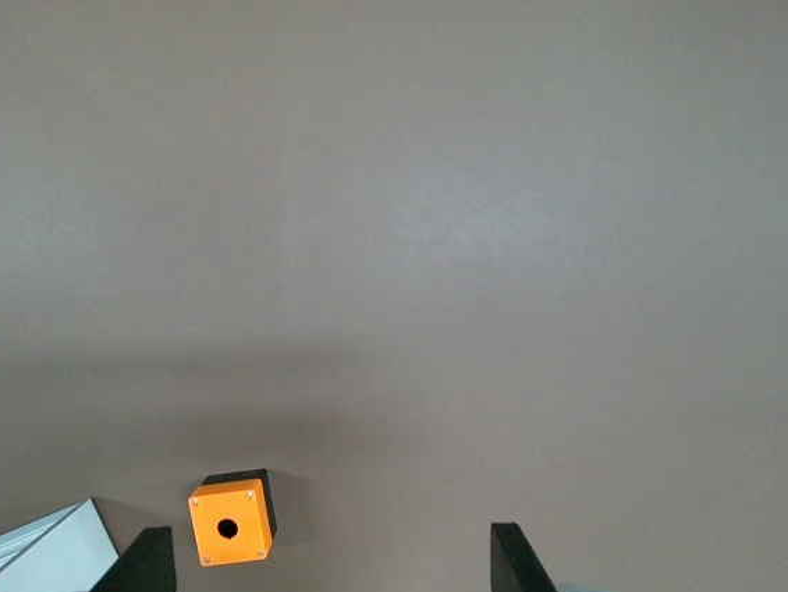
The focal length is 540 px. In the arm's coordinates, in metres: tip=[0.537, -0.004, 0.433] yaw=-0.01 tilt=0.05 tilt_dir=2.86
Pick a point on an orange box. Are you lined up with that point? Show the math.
Orange box: at (233, 514)
Where the gripper would land: (373, 349)
Gap right in the image: about -0.146 m
Gap up in the image: about -0.164 m
Image right, in the arm's axes = (cos(yaw), sin(yaw)) = (cos(-0.01), sin(-0.01)) = (1.000, -0.010)
Image up, in the arm's axes = (-sin(yaw), cos(yaw)) = (0.010, 1.000)
Move = gap right * image right + gap up * image up = -0.146 * (1.000, -0.010) + (-0.164) * (0.010, 1.000) = (-0.148, -0.163) m
Target = tip + move = (0.537, -0.004) + (-0.148, -0.163) = (0.389, -0.167) m
Distance to move = sqrt((-0.148)^2 + (-0.163)^2) = 0.220 m
Lined up (within 0.02 m)? 0.220 >= 0.02, so no
